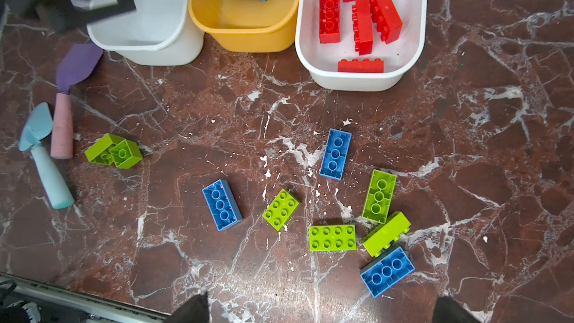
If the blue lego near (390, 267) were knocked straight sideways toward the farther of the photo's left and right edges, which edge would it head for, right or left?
left
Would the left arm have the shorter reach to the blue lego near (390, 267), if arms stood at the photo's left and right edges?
no
